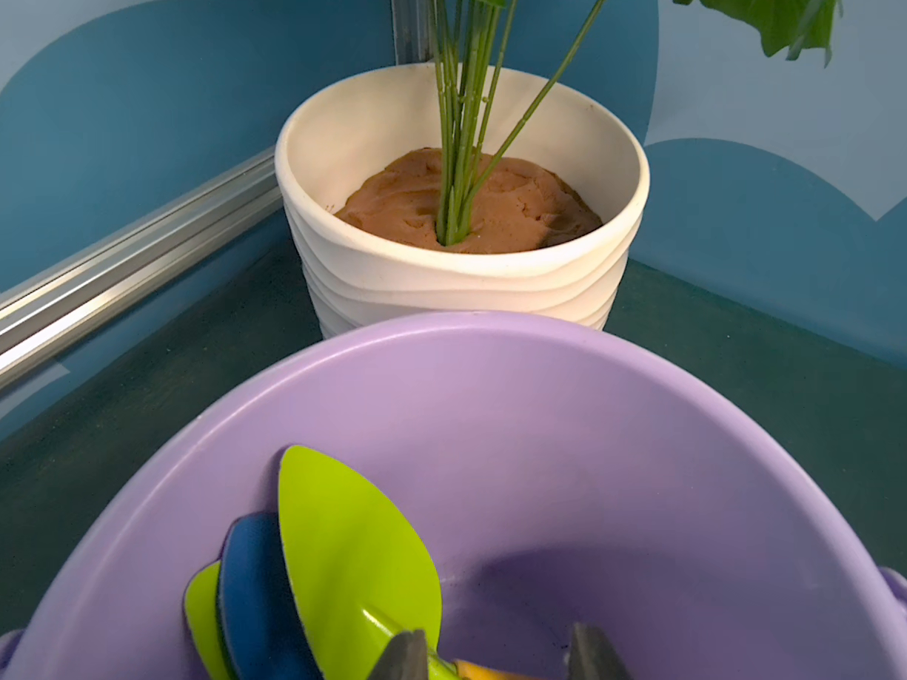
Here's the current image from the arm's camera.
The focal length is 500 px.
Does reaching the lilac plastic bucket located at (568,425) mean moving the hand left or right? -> right
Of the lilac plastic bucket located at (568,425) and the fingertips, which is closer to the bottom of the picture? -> the fingertips
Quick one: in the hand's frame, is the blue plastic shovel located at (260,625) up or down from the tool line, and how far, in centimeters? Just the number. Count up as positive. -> -4.5
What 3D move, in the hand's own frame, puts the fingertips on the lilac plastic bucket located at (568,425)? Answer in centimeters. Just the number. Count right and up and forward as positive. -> [2.7, -2.5, 10.2]
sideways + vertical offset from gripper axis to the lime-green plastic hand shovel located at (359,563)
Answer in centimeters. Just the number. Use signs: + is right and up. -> [-4.7, -4.4]
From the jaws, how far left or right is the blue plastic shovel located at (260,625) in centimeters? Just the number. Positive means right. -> -7.1
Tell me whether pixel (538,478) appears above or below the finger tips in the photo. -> above
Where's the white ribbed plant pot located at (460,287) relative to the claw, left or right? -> left
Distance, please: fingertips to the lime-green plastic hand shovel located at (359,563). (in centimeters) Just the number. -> 8.5
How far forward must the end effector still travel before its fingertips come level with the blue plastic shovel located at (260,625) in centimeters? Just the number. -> 3.5
